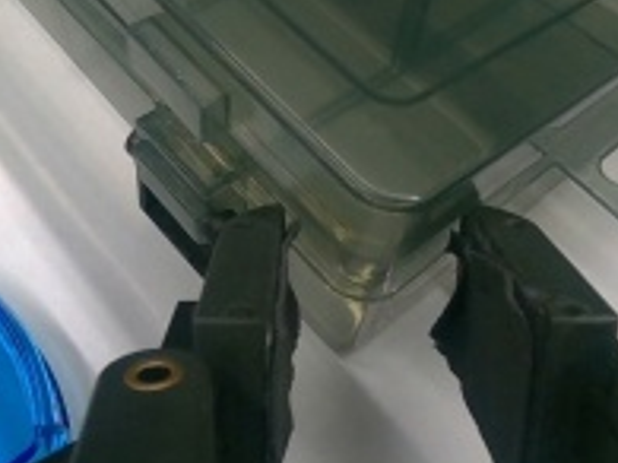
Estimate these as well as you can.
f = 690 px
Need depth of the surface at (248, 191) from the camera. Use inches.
4.0 in
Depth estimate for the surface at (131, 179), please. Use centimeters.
15.1 cm
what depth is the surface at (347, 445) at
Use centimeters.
12.4 cm
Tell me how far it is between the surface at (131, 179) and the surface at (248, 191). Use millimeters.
59 mm
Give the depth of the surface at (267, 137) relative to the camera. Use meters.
0.091 m
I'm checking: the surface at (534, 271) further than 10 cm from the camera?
no
